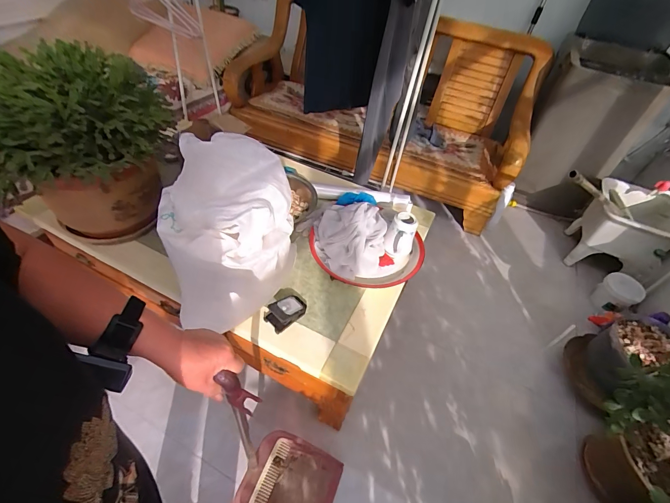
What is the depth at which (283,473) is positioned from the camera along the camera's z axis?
107.8 cm

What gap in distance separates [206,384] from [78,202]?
2.745 ft

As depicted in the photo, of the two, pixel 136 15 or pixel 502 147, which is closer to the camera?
pixel 136 15

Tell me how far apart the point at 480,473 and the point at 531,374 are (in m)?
0.437

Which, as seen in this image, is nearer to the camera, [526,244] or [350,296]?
[350,296]

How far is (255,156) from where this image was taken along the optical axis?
0.869 meters

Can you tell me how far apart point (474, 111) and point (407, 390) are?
1.627m

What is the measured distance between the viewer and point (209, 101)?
207.6 centimetres

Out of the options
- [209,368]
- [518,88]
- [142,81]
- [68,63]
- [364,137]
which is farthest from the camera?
[518,88]

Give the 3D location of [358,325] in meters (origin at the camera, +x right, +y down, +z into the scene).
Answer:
(0.069, 0.215, 0.978)

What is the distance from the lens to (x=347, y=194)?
4.331ft

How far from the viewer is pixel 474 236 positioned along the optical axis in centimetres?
192.8

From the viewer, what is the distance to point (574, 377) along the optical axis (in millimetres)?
1368

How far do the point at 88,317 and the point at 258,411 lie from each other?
3.292ft

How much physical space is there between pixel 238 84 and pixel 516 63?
5.233 ft

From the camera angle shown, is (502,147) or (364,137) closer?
(364,137)

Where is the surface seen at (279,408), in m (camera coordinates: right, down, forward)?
(-0.205, 0.581, 1.253)

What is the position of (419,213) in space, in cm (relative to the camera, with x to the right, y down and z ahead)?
(33.0, -14.8, 131.2)

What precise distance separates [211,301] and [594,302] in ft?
5.924

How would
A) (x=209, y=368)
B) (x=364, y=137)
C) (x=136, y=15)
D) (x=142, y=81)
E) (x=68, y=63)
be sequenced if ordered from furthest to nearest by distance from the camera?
(x=136, y=15) → (x=364, y=137) → (x=142, y=81) → (x=68, y=63) → (x=209, y=368)

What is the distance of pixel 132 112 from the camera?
2.890ft

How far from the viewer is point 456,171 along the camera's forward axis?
5.827ft

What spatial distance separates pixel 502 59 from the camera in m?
1.814
